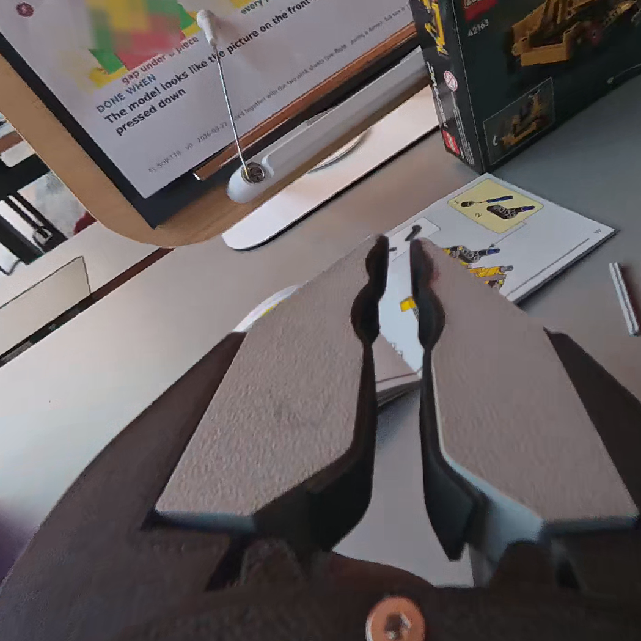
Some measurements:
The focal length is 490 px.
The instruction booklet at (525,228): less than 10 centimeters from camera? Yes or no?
No.
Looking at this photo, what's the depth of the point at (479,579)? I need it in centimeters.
Around 15.3 centimeters.
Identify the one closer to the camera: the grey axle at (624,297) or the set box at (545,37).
The grey axle.
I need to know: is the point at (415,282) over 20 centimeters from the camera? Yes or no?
No.
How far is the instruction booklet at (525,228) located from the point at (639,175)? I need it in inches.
Around 2.6 inches.
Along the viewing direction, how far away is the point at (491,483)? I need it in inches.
Around 2.6 inches.
